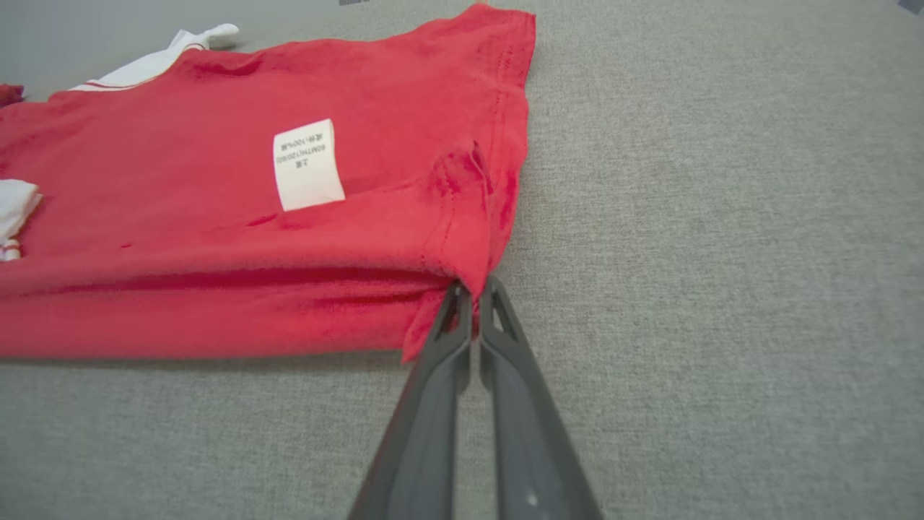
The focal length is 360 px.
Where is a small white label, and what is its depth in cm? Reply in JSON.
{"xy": [309, 186], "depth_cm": 14.2}
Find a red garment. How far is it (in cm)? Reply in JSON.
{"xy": [171, 269], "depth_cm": 14.1}
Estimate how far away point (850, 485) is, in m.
0.10
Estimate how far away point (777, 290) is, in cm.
12.5
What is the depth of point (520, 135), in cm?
17.0
